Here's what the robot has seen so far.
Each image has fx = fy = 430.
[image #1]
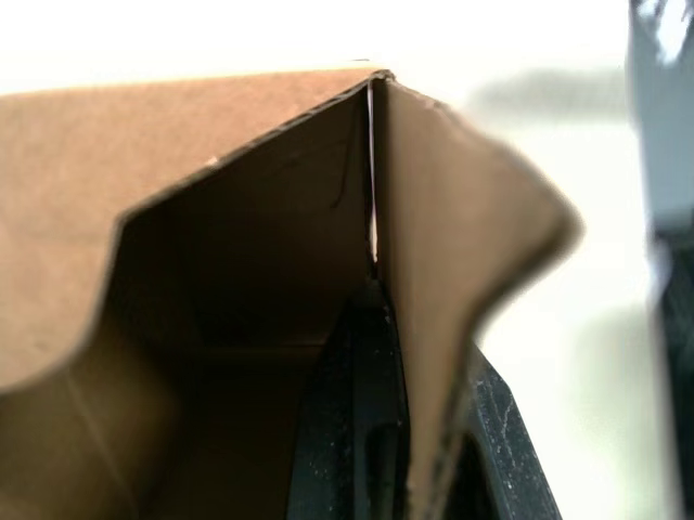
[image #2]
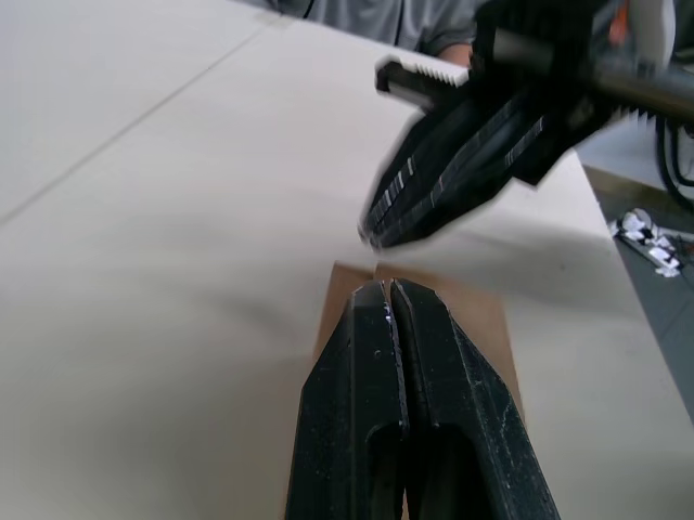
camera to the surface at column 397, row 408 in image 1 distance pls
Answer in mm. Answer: 60 millimetres
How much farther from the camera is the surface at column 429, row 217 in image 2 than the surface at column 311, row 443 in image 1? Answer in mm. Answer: 47 millimetres
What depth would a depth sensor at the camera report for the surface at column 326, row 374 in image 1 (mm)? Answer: 63 millimetres
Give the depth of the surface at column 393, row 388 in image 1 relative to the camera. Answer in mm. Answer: 62 millimetres
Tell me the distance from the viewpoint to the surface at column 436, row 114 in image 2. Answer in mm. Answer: 121 millimetres
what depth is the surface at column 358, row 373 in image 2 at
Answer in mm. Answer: 63 millimetres
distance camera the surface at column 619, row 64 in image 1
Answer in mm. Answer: 297 millimetres
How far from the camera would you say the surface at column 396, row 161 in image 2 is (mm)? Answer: 112 millimetres
